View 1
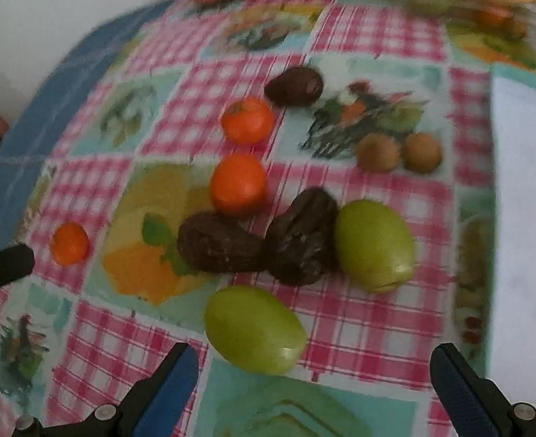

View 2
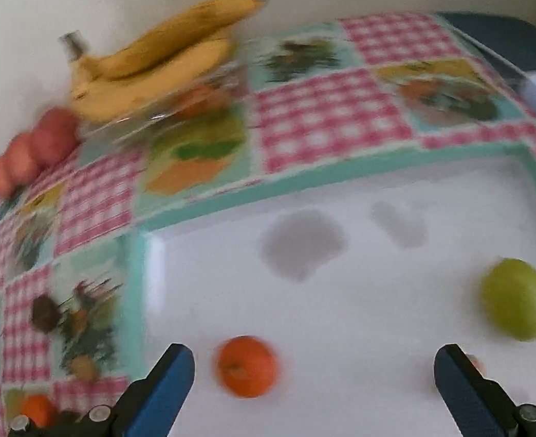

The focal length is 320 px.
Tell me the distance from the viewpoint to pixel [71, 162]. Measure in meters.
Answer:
0.371 metres from the camera.
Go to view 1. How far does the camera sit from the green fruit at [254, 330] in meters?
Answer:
Looks like 0.132 metres.
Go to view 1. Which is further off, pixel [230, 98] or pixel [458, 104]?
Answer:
The farther one is pixel [230, 98].
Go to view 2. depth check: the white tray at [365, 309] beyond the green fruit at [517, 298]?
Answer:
yes
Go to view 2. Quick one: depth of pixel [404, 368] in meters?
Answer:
Close to 0.154 metres.
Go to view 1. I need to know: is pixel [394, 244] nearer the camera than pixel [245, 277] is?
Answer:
yes
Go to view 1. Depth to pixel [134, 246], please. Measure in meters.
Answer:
It's roughly 0.215 metres from the lens.
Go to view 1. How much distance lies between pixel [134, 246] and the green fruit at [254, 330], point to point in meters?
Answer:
They're about 0.127 metres apart.
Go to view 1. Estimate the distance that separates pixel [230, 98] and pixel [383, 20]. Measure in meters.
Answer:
They're about 0.182 metres apart.
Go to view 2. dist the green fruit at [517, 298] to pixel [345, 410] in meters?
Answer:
Roughly 0.116 metres.
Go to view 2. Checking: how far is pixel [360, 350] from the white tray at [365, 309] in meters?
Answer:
Straight line: 0.025 metres.
